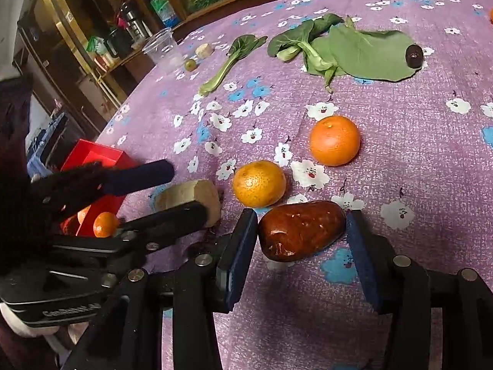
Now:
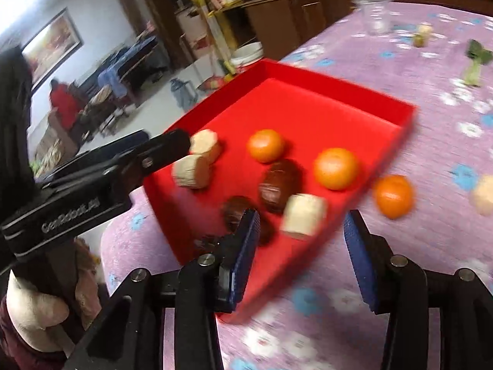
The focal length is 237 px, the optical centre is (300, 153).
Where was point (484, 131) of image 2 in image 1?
[192, 141]
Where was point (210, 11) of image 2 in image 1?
[98, 76]
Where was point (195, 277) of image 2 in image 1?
on the gripper
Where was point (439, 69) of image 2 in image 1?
[192, 88]
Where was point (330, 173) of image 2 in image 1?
[81, 220]
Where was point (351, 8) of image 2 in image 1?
hidden
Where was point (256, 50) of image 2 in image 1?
hidden
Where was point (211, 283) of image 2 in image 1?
on the gripper
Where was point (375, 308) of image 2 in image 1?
on the gripper
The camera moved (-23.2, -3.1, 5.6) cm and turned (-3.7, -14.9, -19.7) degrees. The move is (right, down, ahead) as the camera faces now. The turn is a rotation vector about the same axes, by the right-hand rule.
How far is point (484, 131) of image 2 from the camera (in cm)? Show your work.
Same point in image 1: (192, 141)
Lens distortion: too large to triangulate
Depth ≈ 19.2 cm
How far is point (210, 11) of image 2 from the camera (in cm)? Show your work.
Same point in image 1: (98, 76)
Lens distortion: too large to triangulate
Depth ≈ 167.0 cm
